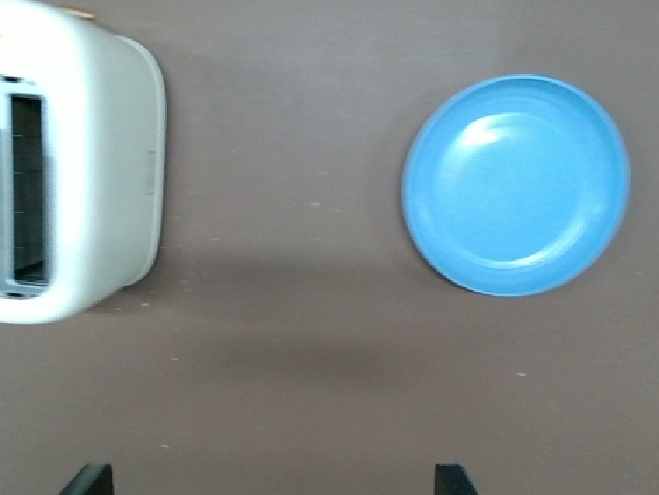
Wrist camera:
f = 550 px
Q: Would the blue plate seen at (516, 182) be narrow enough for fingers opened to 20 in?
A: Yep.
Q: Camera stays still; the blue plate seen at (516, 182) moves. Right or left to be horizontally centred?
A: Left.
